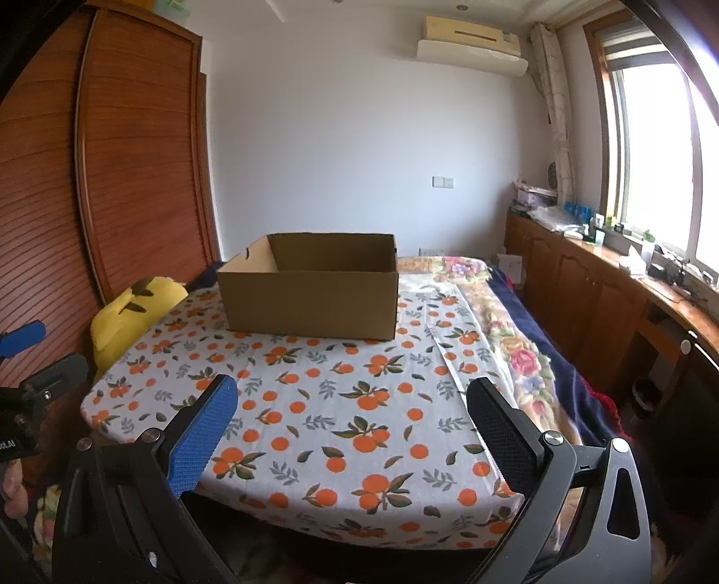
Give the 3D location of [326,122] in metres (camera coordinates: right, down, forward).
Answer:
(-0.200, -1.362, 1.844)

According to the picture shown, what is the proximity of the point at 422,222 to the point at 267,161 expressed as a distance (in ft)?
4.51

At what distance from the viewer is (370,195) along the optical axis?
2090 mm

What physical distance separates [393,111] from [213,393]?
2254mm

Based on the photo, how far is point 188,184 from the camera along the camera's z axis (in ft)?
3.54

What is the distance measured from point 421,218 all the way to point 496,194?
2.283 ft

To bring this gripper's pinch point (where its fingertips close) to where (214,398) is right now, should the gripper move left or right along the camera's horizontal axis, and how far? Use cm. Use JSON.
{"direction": "left", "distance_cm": 5.1}

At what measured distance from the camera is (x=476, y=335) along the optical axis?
1.501 ft

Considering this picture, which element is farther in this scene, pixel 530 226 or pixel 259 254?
pixel 530 226

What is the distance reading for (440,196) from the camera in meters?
2.03

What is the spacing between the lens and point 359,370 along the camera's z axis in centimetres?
39.7

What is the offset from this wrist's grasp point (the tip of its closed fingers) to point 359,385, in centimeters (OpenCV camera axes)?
(0.9, 8.5, 24.0)

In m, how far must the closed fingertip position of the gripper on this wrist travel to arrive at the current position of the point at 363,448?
0.20

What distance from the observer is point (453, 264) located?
4.628 ft

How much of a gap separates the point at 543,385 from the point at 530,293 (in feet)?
4.37

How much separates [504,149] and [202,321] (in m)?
2.37

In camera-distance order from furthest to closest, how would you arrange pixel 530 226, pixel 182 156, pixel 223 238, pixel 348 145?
pixel 223 238 → pixel 348 145 → pixel 530 226 → pixel 182 156

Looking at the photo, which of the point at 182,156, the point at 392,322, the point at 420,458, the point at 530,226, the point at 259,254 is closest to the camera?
the point at 420,458

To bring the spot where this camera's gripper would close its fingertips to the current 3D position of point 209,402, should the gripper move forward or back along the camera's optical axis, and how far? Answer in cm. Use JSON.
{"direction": "back", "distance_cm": 4.5}

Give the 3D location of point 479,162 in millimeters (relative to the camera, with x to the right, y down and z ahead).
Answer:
(1024, -1082, 1863)

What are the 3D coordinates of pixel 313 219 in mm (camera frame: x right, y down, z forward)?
(-317, -646, 2213)

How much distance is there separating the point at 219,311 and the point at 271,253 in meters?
0.19

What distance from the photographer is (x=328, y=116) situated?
1818 mm

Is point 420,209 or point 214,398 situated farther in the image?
point 420,209

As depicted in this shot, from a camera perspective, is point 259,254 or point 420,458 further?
point 259,254

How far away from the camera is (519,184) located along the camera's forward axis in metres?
1.81

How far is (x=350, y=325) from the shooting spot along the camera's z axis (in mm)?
451
